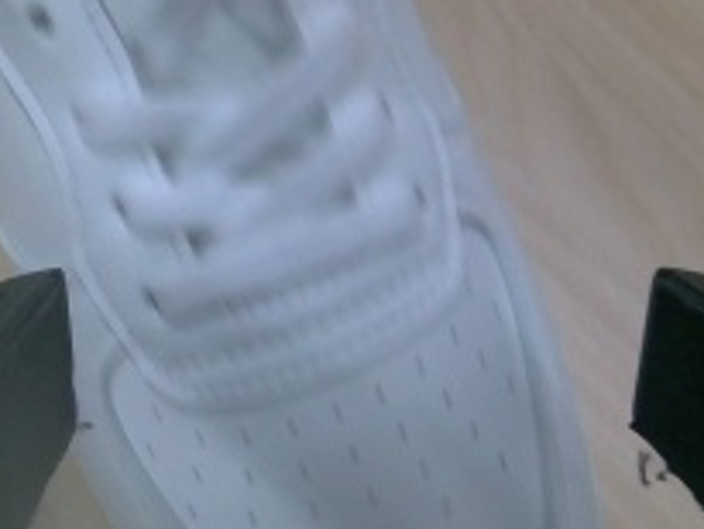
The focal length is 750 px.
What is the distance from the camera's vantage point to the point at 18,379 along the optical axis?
0.079 metres

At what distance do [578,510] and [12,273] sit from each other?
0.146 meters

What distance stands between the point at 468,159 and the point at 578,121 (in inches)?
1.22

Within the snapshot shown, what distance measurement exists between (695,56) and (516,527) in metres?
0.143

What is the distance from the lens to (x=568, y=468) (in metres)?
0.129

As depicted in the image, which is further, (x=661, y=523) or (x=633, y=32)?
(x=633, y=32)

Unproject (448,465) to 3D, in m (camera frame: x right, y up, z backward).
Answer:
(0.015, -0.033, -0.125)

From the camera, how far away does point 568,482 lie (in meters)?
0.128

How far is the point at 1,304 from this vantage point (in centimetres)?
8.4

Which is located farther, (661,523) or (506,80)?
(506,80)

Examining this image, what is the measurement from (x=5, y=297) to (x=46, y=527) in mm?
113

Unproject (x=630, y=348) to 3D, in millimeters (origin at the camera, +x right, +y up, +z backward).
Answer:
(67, -21, -189)

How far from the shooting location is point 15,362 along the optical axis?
7.7cm

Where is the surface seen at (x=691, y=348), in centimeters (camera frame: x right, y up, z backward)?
(4.0, -1.0, -9.1)

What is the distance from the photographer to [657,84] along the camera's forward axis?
204 millimetres

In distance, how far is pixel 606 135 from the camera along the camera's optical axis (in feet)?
0.659

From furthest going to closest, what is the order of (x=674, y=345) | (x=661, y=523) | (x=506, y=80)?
(x=506, y=80), (x=661, y=523), (x=674, y=345)

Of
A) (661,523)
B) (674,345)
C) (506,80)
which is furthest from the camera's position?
(506,80)

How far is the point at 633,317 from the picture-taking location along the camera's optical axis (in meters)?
0.191

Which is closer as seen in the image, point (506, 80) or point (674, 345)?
point (674, 345)

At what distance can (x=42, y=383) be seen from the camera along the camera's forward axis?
0.085 meters

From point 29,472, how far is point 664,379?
78 mm
